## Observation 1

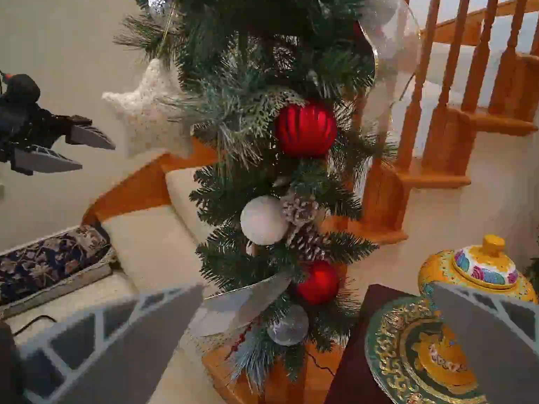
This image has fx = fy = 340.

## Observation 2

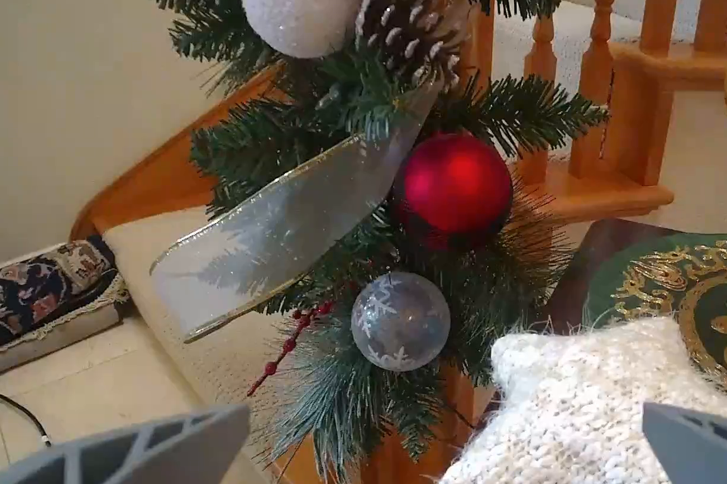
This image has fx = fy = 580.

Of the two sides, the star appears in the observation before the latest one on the left.
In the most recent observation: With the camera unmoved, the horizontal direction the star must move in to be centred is left.
